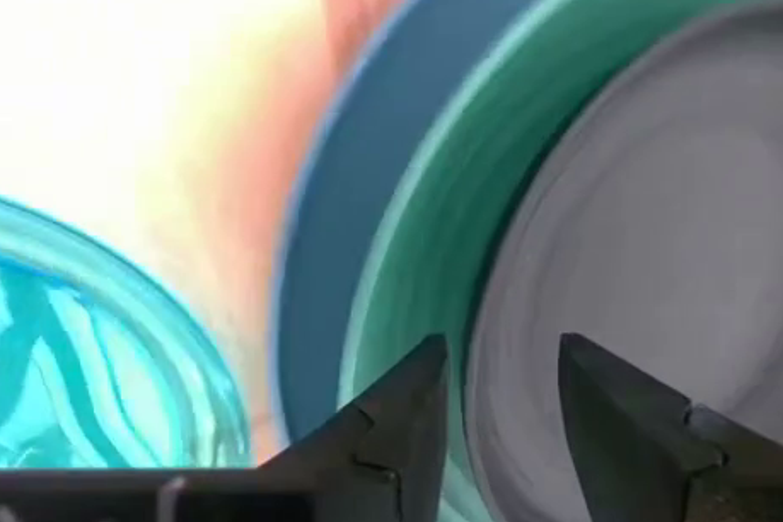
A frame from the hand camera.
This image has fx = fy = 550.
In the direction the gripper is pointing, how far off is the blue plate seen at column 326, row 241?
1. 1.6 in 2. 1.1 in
2. 1.1 in
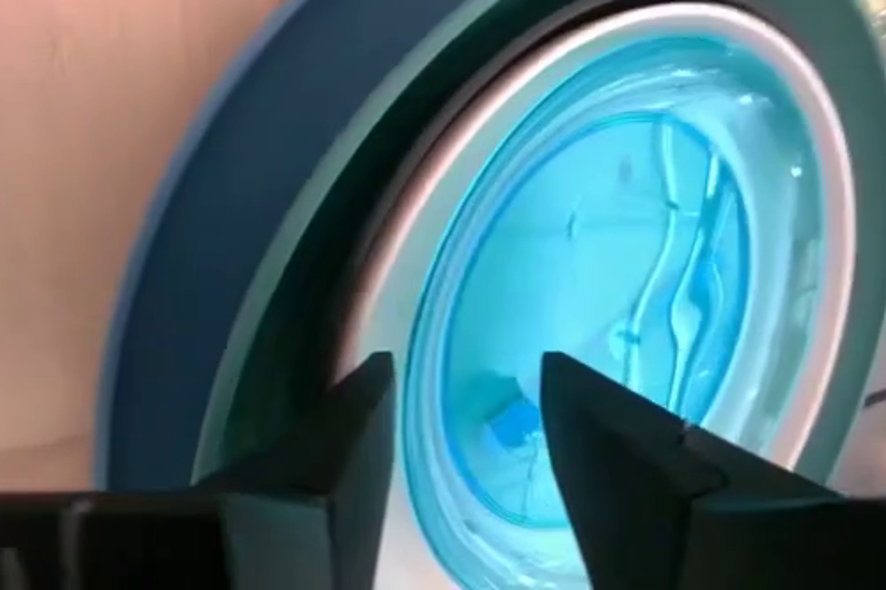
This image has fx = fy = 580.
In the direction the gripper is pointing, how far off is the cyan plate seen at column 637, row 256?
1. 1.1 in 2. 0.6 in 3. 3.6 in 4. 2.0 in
4. 2.0 in
